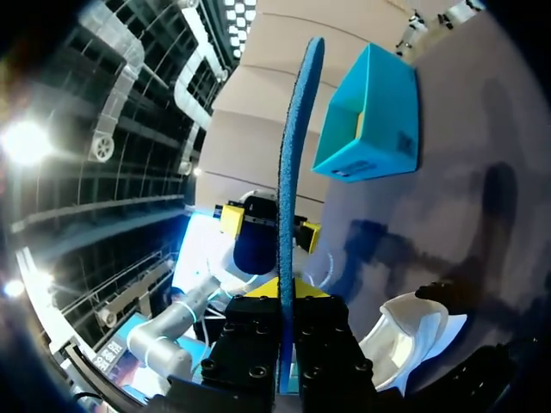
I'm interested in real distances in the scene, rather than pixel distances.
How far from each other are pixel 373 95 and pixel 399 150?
0.12 metres

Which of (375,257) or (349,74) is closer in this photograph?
(375,257)

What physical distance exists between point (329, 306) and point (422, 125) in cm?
39.7

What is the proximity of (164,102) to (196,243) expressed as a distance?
4438 millimetres

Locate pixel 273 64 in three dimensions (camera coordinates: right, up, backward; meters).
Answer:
(-0.168, 1.732, -1.618)

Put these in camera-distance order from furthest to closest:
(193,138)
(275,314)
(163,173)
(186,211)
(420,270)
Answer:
(186,211) → (193,138) → (163,173) → (420,270) → (275,314)

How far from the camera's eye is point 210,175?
1795mm

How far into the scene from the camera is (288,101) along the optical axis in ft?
5.42

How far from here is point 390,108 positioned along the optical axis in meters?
0.27

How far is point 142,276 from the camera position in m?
4.06

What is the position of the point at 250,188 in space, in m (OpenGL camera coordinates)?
(-0.379, 0.238, -1.847)

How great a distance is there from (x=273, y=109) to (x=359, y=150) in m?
1.62

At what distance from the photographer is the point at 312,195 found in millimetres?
1876

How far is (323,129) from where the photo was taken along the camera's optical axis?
0.62 m

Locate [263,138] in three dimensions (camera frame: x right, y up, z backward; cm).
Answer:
(-24.4, 73.2, -168.8)

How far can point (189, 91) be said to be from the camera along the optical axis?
388.2cm

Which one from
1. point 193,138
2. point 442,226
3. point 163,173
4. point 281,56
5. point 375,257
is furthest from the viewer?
point 193,138

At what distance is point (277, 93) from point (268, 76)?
12.52 inches

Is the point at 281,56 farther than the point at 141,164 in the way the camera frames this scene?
No

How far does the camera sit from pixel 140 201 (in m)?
3.93

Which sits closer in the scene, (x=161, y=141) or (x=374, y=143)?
(x=374, y=143)

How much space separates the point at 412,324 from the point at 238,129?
1901 millimetres

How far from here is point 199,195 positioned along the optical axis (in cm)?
187.2
